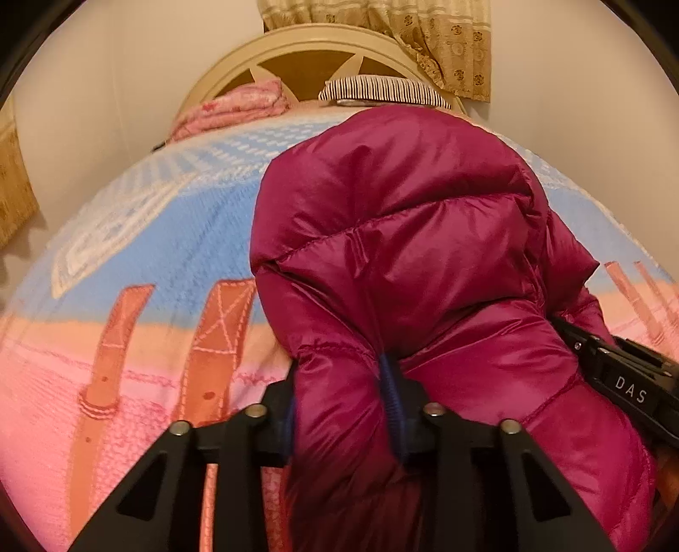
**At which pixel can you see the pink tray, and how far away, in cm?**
This photo doesn't show any pink tray.

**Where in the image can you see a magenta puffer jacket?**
(403, 237)

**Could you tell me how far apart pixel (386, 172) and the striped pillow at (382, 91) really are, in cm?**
~121 cm

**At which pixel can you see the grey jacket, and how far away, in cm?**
This photo doesn't show any grey jacket.

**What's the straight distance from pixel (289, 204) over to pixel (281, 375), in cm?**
~10 cm

